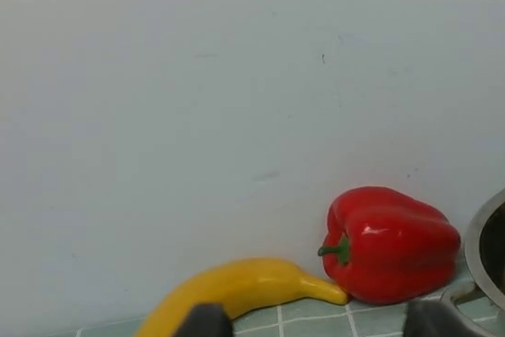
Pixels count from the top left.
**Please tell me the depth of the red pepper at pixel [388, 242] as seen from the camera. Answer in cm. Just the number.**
56.8

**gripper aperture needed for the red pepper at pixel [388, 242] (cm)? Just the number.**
9.3

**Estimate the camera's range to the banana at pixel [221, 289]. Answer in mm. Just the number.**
605

